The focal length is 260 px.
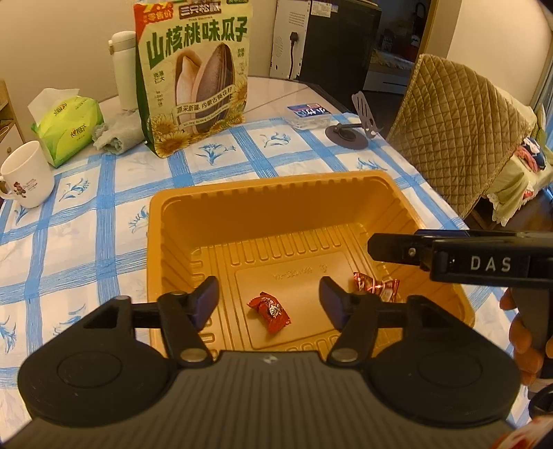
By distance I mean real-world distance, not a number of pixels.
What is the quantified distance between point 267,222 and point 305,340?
0.13 m

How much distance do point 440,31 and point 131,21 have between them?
6.202ft

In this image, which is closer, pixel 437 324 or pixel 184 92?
pixel 437 324

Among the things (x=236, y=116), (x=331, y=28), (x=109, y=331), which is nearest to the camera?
(x=109, y=331)

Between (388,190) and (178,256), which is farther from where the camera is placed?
(388,190)

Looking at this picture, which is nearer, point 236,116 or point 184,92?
point 184,92

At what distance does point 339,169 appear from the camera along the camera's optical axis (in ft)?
1.32

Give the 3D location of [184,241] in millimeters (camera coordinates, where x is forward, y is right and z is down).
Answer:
(258, -89, 24)

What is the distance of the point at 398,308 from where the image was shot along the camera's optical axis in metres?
0.08

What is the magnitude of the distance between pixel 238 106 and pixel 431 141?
2.118 ft

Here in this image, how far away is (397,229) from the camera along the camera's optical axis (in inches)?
10.71

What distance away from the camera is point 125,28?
2.191 feet

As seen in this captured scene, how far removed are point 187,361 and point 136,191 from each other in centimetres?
32.6

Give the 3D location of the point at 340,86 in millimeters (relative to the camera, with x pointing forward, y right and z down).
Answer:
(858, 268, -497)

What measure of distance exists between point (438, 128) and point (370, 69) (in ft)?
8.63

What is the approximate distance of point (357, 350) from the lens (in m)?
0.06

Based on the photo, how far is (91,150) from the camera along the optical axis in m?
0.39

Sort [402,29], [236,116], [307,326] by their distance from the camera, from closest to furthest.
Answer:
[307,326]
[236,116]
[402,29]

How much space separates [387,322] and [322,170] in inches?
13.17

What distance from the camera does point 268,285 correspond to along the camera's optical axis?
257 mm

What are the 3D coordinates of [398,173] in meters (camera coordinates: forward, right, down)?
(0.409, 0.227, -0.078)

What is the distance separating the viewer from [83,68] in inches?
27.58

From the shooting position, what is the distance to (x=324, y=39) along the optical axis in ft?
2.29
